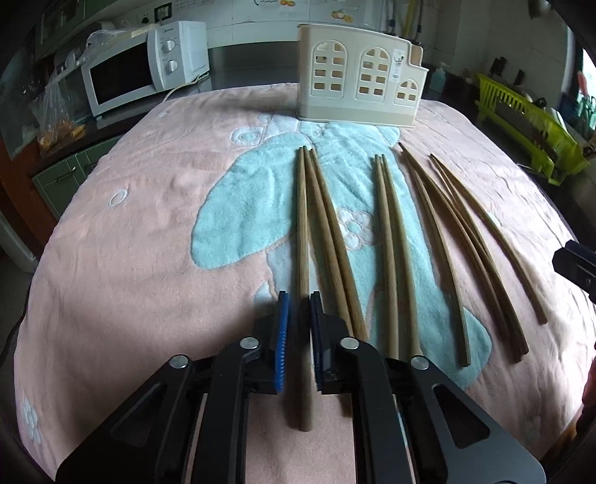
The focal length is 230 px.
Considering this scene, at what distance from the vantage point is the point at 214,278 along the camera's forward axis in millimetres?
136

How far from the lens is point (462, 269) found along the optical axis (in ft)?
0.478

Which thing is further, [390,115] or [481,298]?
[390,115]

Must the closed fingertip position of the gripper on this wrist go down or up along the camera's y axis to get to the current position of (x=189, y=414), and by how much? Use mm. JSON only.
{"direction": "down", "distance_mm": 18}

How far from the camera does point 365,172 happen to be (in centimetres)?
21.3

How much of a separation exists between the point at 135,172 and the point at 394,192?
0.279m

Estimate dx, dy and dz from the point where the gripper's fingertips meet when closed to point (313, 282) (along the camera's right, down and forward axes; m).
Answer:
(0.008, -0.009, 0.009)

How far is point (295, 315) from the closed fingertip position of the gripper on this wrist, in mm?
10

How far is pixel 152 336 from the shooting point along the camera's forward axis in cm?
10.7

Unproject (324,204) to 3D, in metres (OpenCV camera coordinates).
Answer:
(0.019, -0.029, 0.179)

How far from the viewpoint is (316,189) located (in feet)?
0.618

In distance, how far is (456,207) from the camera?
0.188m

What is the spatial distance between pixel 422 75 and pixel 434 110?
0.241 meters

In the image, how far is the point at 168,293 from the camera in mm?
126

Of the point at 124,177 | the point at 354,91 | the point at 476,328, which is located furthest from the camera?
the point at 354,91

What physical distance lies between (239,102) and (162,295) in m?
0.362

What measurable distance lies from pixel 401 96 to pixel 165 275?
0.363 metres

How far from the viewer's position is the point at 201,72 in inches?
25.20

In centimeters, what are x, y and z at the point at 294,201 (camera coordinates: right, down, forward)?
(-0.5, -3.1, 18.2)

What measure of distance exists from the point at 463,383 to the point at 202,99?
0.568 m

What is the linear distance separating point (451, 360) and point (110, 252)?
25.9 cm

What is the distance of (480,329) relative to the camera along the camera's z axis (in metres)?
0.115

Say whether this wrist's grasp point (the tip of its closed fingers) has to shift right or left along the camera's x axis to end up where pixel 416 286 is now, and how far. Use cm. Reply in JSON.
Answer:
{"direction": "right", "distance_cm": 7.8}

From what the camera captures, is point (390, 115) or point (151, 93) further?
point (151, 93)

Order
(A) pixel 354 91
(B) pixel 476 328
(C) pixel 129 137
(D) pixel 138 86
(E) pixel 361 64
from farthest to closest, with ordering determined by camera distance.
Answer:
1. (D) pixel 138 86
2. (C) pixel 129 137
3. (A) pixel 354 91
4. (E) pixel 361 64
5. (B) pixel 476 328

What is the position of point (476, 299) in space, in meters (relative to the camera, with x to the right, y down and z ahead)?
(0.131, 0.044, 0.129)

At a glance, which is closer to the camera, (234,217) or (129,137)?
(234,217)
